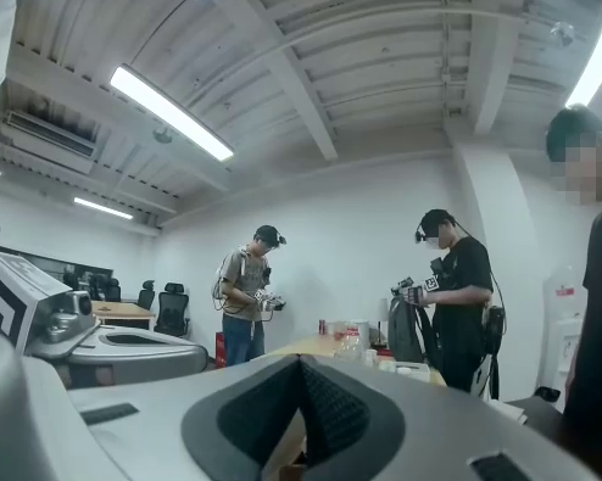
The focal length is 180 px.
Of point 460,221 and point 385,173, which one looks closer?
point 460,221

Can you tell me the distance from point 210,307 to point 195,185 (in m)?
2.06

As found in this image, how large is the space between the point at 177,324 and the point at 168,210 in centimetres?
211.3

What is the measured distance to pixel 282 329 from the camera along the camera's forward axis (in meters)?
1.84

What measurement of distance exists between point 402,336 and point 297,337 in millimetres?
1194

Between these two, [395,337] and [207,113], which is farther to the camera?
[207,113]

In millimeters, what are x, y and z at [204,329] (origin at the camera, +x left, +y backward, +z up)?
(1438, -2342, -1285)

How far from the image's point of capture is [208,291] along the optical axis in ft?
8.02

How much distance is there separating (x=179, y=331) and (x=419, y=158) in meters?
3.80

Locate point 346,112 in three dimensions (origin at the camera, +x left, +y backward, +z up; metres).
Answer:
(-0.458, -1.681, 1.316)

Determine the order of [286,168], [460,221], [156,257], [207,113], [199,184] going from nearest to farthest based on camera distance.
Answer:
[460,221], [207,113], [286,168], [199,184], [156,257]

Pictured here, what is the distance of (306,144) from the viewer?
2135 millimetres

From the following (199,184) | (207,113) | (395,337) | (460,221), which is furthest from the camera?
(199,184)

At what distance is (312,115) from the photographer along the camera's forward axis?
146.9 centimetres

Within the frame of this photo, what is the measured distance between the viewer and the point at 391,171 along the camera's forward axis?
1.77 meters

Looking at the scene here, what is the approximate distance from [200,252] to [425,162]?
3.23 meters

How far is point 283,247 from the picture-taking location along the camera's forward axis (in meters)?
2.08

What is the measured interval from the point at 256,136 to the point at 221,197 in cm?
109.5

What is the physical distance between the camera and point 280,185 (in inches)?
91.32

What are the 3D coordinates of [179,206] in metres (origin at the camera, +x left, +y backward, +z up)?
(2.335, -3.203, 0.698)

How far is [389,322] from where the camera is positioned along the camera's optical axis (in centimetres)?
97.1

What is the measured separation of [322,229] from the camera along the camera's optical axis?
1938mm

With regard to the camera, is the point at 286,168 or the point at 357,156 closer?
the point at 357,156
